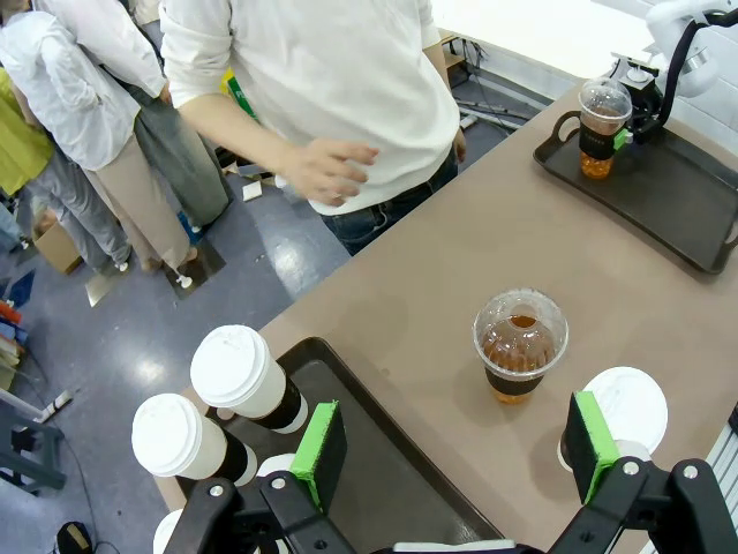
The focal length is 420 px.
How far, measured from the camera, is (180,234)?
188.8 centimetres

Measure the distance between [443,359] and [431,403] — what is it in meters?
0.062

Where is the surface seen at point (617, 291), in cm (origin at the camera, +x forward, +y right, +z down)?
(52.8, 35.7, 1.2)

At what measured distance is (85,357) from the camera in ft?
6.118

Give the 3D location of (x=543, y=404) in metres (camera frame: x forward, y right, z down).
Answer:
(0.475, 0.217, 0.151)

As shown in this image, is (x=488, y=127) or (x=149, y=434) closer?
(x=149, y=434)

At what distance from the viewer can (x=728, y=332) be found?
1.455 feet

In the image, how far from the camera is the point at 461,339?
0.549m

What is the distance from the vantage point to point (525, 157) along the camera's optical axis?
707mm

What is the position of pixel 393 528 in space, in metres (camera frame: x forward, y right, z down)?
(0.434, 0.029, 0.288)

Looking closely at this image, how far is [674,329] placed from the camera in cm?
47.4

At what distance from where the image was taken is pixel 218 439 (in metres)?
0.415

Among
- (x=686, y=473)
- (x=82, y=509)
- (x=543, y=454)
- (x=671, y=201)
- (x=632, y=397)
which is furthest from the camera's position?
(x=82, y=509)

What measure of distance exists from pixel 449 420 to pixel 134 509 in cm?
156.5

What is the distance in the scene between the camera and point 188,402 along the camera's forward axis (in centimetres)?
39.7

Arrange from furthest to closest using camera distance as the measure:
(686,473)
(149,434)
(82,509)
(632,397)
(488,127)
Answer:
(488,127)
(82,509)
(149,434)
(632,397)
(686,473)

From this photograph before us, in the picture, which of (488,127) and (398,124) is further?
(488,127)

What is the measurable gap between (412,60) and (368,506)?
63.5 cm

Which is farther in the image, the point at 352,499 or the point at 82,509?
the point at 82,509

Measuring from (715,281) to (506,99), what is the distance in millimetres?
2147

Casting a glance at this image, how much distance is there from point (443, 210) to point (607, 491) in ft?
2.051

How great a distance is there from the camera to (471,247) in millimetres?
627

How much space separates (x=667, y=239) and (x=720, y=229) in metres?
0.141
